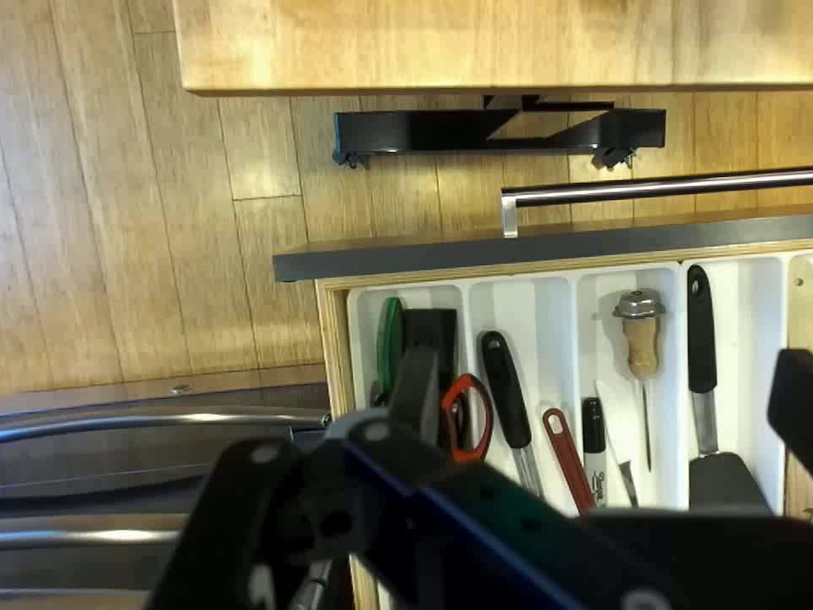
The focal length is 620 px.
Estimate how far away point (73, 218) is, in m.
1.27
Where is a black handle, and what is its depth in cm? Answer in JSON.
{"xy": [500, 371], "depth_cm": 56.8}
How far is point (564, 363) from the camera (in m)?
0.58
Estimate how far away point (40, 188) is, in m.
1.26
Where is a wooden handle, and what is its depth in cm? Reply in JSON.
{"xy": [639, 329], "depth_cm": 55.1}
